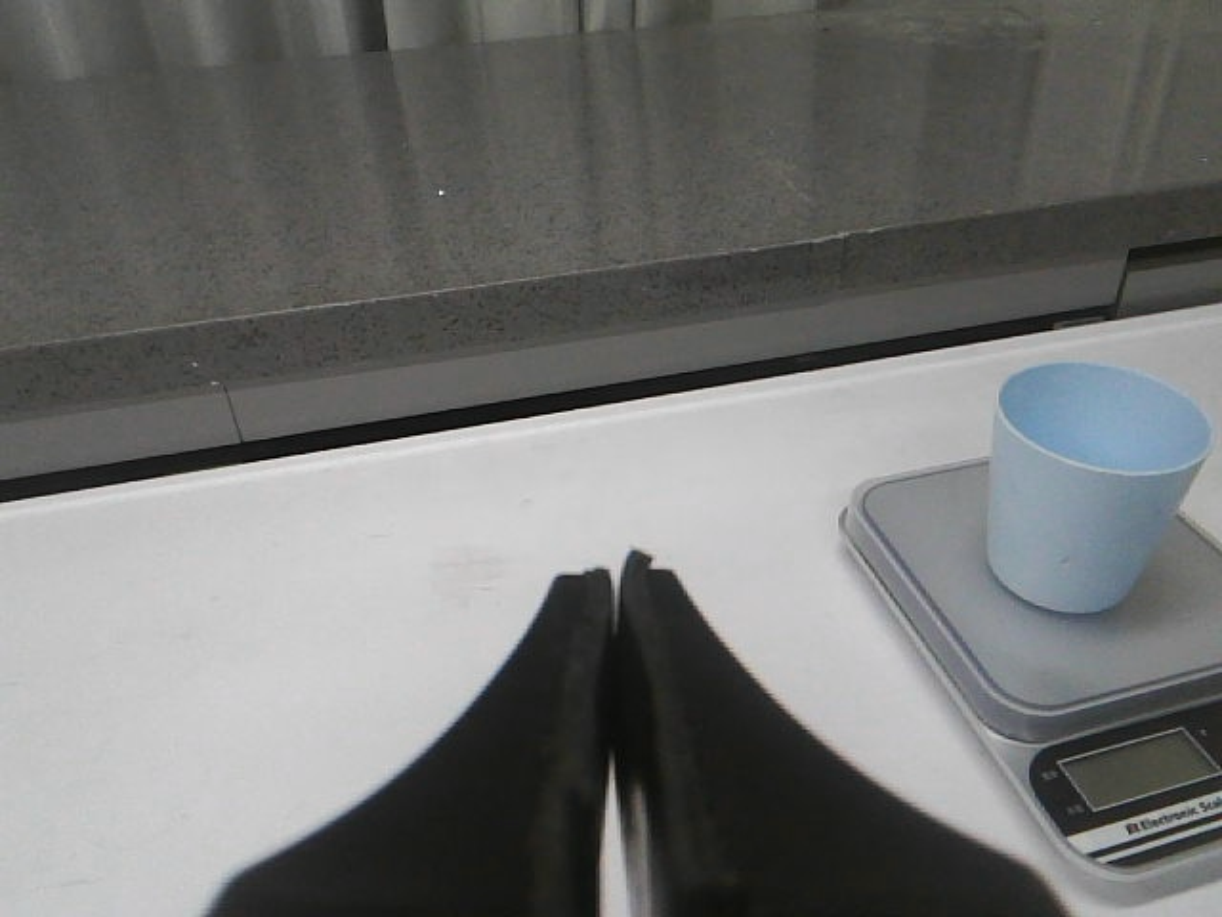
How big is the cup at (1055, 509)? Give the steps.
True span ≈ 10.0 cm
Opposite edges: (1012, 590), (1132, 370)
Span in the image = √((1132 - 1012)² + (590 - 370)²) = 251 px
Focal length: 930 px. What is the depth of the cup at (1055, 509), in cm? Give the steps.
Distance from the camera = focal length · true span / span in the image = 930 · 10.0 / 251 = 37.1 cm
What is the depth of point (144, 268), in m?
0.57
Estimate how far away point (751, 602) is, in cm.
44.8
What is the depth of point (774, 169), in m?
0.66
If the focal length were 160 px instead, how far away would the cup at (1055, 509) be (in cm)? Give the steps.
Distance from the camera = focal length · true span / span in the image = 160 · 10.0 / 251 = 6.4 cm
